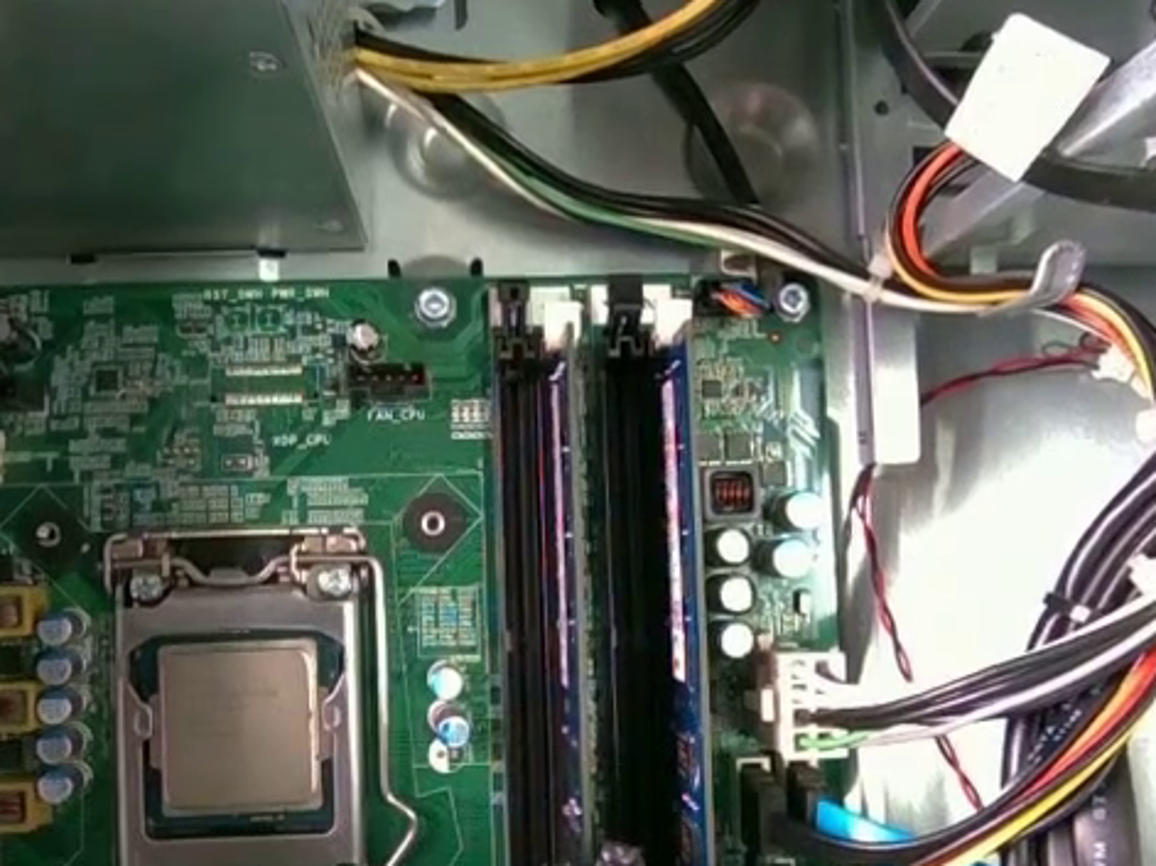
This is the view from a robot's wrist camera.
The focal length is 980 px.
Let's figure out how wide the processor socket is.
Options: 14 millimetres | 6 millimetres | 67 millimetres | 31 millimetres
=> 31 millimetres
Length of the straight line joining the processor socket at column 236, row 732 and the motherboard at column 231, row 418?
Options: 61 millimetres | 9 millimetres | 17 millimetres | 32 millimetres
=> 61 millimetres
